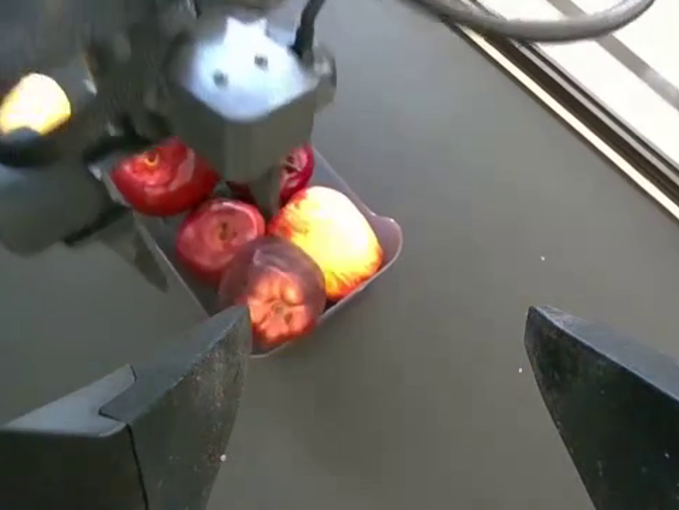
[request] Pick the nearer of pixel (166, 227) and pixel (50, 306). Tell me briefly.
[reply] That would be pixel (166, 227).
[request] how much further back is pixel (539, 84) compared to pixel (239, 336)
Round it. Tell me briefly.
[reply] That's about 36 cm.
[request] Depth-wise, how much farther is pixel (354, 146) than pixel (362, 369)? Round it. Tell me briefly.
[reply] The gap is 6 cm.
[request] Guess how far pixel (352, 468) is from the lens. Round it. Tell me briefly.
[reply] That's 35 cm.
